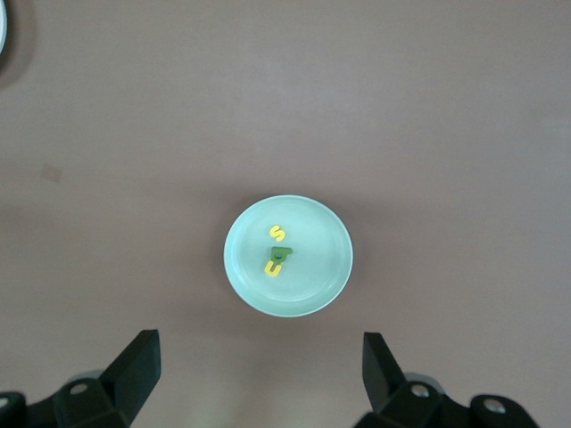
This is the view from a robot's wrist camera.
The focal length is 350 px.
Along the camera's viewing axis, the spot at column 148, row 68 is 50 centimeters out.
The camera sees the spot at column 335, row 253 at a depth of 55 centimeters.
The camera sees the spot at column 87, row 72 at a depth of 50 centimeters.
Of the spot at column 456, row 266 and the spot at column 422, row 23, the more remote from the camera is the spot at column 456, row 266.
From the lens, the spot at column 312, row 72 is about 50 centimeters away.
